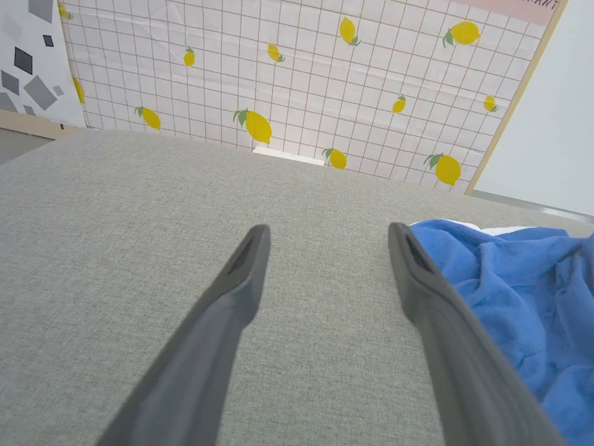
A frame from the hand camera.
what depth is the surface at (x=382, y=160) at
about 90.2 centimetres

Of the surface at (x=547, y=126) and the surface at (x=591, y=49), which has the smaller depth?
the surface at (x=591, y=49)

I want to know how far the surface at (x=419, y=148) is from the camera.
about 86.1 centimetres

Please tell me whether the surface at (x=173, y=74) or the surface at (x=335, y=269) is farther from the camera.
the surface at (x=173, y=74)

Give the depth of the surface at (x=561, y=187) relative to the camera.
about 102.8 centimetres

